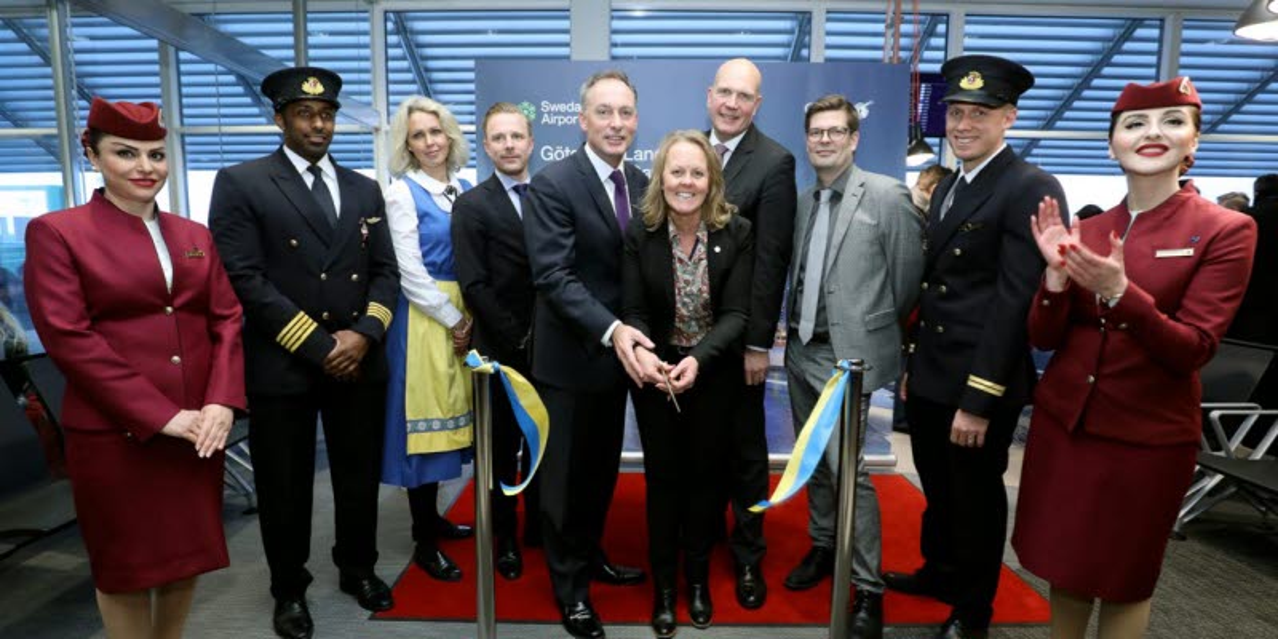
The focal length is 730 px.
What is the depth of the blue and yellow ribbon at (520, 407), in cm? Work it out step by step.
Edges: (476, 350), (517, 496)
Real size ~ 39.5 cm
Size in pixels = sqrt((517 - 476)**2 + (496 - 350)**2) = 152 px
Depth = focal length * real size / size in pixels = 730 * 39.5 / 152 = 189.7 cm
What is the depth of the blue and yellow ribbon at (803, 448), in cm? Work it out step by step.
Edges: (849, 362), (756, 513)
Real size ~ 42.5 cm
Size in pixels = sqrt((849 - 756)**2 + (513 - 362)**2) = 177 px
Depth = focal length * real size / size in pixels = 730 * 42.5 / 177 = 175.3 cm
